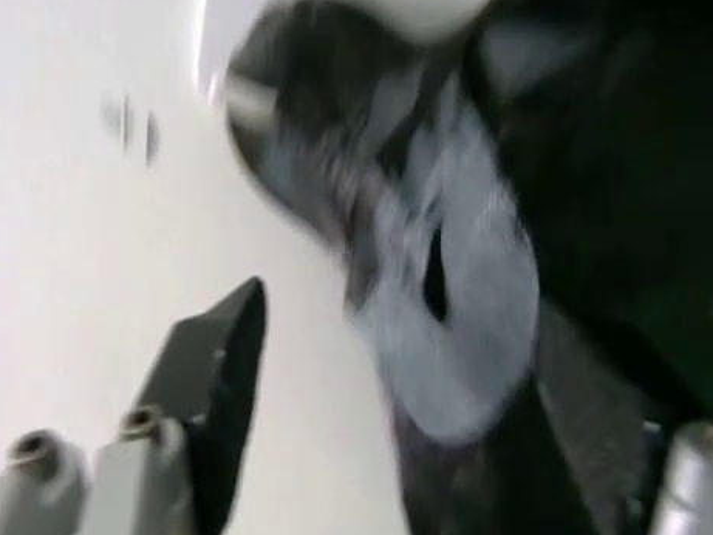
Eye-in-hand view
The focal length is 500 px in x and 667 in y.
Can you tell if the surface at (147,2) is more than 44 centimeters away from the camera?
no

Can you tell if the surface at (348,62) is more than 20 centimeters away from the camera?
no

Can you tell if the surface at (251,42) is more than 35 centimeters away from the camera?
no

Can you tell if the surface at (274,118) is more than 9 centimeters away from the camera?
yes

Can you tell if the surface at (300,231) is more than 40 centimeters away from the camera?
no

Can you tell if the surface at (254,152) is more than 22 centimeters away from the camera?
no

